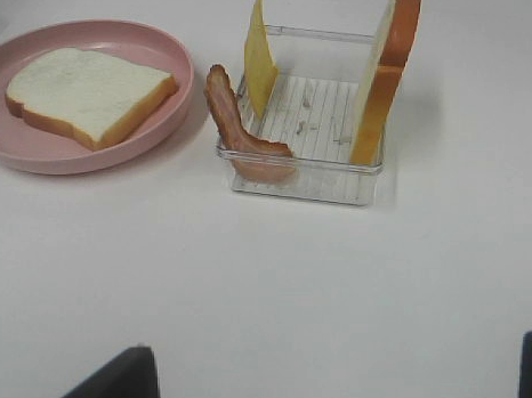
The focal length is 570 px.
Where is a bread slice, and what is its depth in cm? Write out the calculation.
Pixel: (91, 97)
Opposite edges: (15, 76), (147, 116)
Span in the image = √((147 - 15)² + (116 - 76)²) = 138 px
True span ≈ 12.8 cm
Distance = focal length · true span / span in the image = 570 · 12.8 / 138 = 52.9 cm
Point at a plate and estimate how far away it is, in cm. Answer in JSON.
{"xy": [23, 147], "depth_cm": 49.6}
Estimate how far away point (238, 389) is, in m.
0.367
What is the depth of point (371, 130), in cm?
46.2
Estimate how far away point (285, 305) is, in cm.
41.0
